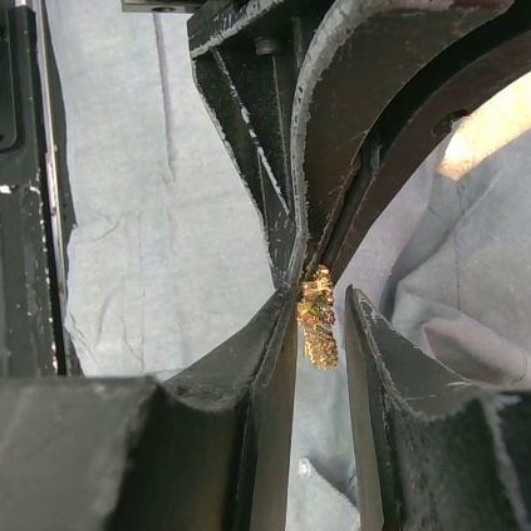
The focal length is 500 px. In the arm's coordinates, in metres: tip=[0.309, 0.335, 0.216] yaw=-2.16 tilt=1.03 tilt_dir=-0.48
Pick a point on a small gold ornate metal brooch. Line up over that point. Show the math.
Small gold ornate metal brooch: pixel (315, 316)
Going straight down, the gripper lands at: (375, 303)
Offset right in the image ≈ -0.001 m
Offset up in the image ≈ -0.006 m
Image right, in the arm's axes = (cos(yaw), sin(yaw)) = (cos(-2.16), sin(-2.16)) = (-0.556, -0.831)
Image up, in the arm's axes = (-sin(yaw), cos(yaw)) = (0.831, -0.556)
Move = offset right × image right + offset up × image up = -0.001 × (-0.556, -0.831) + (-0.006) × (0.831, -0.556) = (-0.004, 0.004) m
Goal = tip + move = (0.309, 0.335) + (-0.004, 0.004) = (0.305, 0.339) m
Distance to move = √((-0.004)² + 0.004²) = 0.006 m
Lined up before moving (within 0.02 m)? 0.006 < 0.02, so yes
